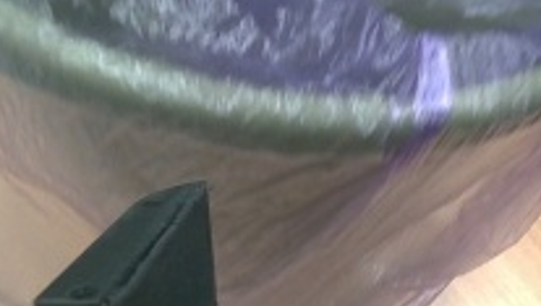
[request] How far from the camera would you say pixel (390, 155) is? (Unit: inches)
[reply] 4.3
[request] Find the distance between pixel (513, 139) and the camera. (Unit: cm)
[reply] 11.5
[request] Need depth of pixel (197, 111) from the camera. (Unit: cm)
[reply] 10.6
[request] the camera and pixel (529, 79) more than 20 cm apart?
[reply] No.
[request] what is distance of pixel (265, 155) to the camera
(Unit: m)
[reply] 0.111
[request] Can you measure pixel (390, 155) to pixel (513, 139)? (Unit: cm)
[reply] 2.9
